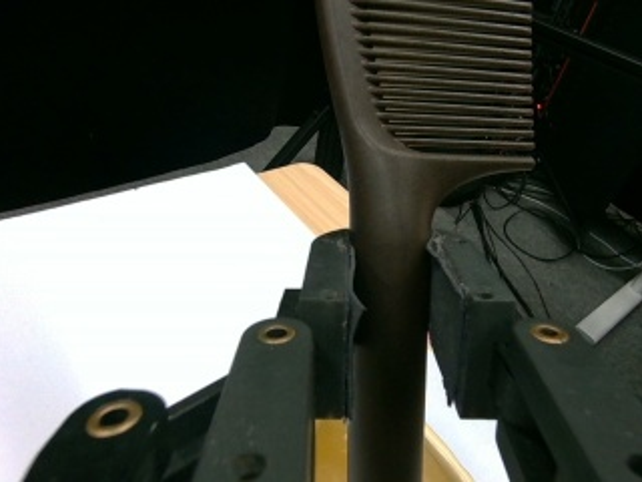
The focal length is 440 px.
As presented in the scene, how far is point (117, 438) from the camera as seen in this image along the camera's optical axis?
56 millimetres

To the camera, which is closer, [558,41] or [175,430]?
[175,430]

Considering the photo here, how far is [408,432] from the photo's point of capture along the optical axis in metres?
0.10

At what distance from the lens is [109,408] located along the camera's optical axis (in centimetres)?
6.0

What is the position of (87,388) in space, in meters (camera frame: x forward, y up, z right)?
(0.287, -0.094, -0.148)

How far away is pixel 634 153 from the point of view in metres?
1.20

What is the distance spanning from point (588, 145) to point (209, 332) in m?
1.51

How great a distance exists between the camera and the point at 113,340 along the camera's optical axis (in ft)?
1.03

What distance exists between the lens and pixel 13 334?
309 millimetres

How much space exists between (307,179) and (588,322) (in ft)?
3.63

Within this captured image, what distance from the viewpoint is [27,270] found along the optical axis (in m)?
0.35

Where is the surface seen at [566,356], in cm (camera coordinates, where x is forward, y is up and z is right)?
(6.0, -1.7, 3.5)

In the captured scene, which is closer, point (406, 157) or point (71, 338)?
point (406, 157)

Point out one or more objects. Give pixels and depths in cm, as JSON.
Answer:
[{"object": "teeth", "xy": [448, 81], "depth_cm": 9.1}, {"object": "dark brown comb", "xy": [390, 262], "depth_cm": 9.3}]

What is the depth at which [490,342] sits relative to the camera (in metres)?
0.07

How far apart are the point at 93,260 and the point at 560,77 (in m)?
1.73

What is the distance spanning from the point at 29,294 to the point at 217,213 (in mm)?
163

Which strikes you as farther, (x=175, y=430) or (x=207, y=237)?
(x=207, y=237)
